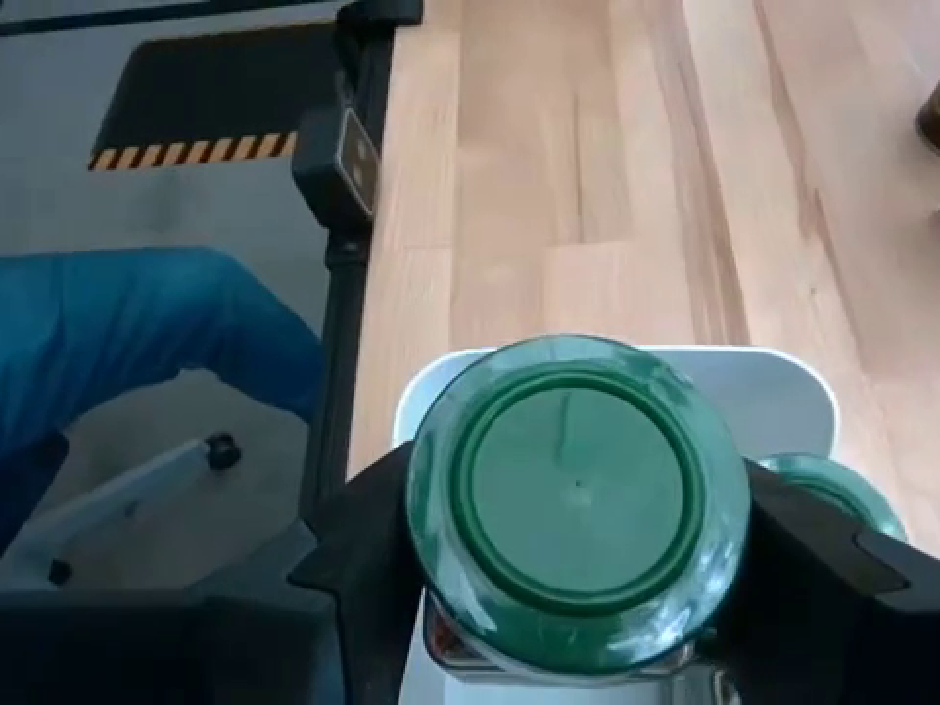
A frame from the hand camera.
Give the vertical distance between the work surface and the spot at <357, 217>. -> Roughly 1.6 cm
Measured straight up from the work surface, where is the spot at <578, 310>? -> Roughly 0.0 cm
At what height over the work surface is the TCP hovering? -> Roughly 16.1 cm
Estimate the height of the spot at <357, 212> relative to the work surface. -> Roughly 1.9 cm
